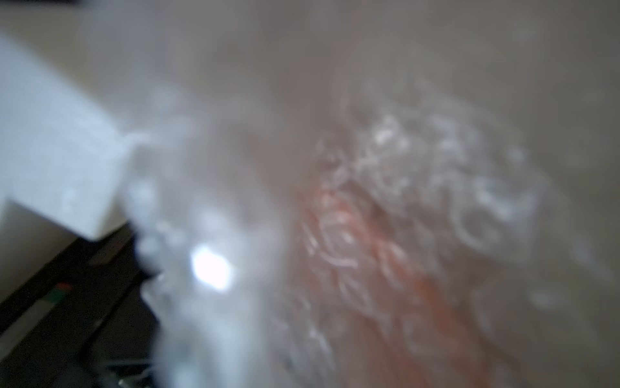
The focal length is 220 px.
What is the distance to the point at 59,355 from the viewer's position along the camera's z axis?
2.49 inches

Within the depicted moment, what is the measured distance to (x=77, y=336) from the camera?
6.6cm

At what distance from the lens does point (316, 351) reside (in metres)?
0.068

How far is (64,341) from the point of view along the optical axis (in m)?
0.065

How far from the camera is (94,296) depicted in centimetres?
7.3

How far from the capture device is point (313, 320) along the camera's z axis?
7.0 centimetres

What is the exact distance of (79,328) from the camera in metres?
0.067

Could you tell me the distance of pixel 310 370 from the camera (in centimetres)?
6.5

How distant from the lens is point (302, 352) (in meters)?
0.069
